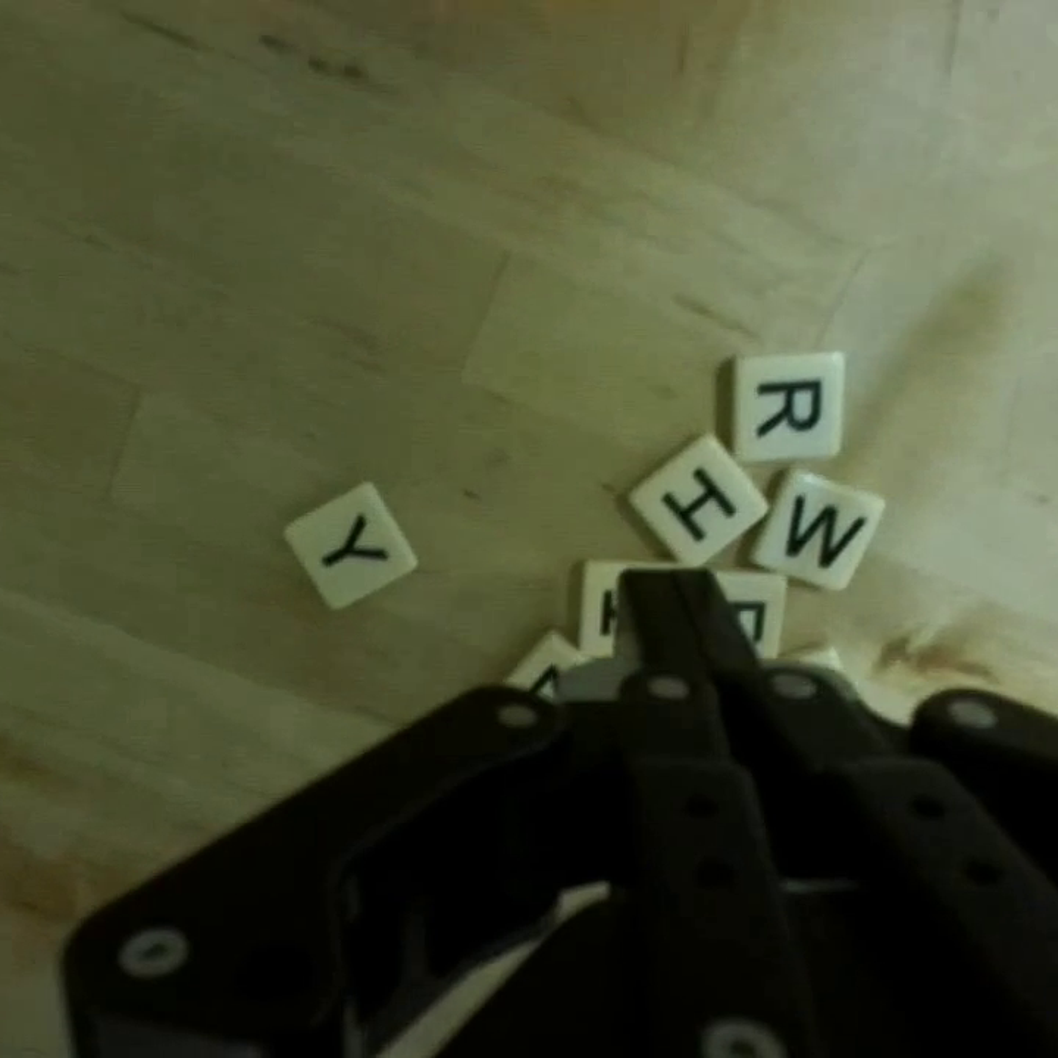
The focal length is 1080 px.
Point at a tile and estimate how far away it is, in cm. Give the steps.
Location: (350, 545)
Edge pixels: (308, 571), (396, 522)
Size in the image = sqrt((396 - 308)^2 + (571 - 522)^2) = 101 px
Physical size: about 1.9 cm
Depth = focal length * physical size / size in the image = 1080 * 1.9 / 101 = 20.3 cm
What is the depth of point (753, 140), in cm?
17.9
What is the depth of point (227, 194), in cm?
18.3
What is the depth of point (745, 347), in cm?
19.0
